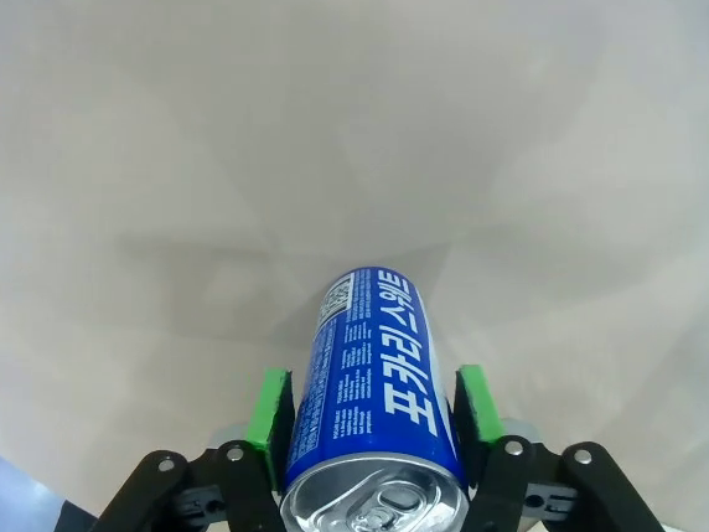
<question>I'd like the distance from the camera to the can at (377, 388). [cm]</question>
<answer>11.9 cm</answer>
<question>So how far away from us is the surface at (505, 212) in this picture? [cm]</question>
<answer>21.2 cm</answer>
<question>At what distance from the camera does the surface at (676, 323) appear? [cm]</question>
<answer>23.4 cm</answer>
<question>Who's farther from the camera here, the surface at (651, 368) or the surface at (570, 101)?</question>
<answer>the surface at (651, 368)</answer>
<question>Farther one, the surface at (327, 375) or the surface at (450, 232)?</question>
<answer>the surface at (450, 232)</answer>
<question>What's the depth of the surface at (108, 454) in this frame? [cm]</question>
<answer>26.9 cm</answer>
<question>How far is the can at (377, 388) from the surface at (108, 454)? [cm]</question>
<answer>25.6 cm</answer>
